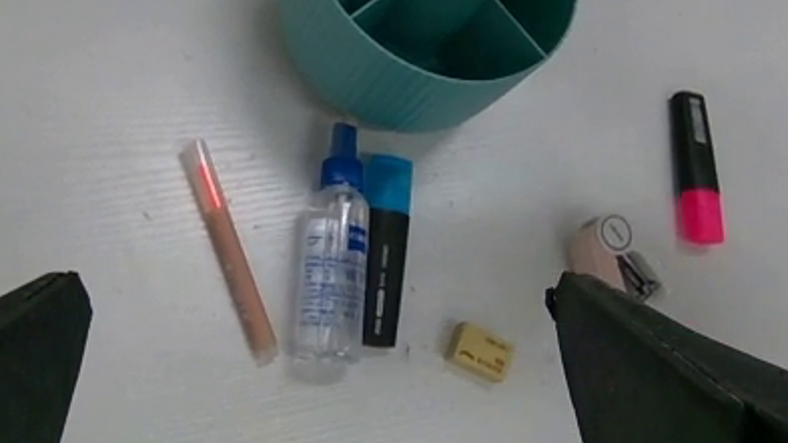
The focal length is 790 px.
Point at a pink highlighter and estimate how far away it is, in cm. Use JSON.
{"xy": [692, 173], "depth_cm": 50.3}
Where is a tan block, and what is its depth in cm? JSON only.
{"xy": [482, 351], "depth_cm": 42.0}
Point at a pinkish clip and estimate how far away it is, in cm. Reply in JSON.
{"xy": [610, 253], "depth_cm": 45.0}
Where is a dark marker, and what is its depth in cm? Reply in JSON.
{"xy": [387, 257], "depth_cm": 41.1}
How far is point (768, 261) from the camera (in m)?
0.52
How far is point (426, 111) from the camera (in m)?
0.40
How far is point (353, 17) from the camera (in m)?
0.36
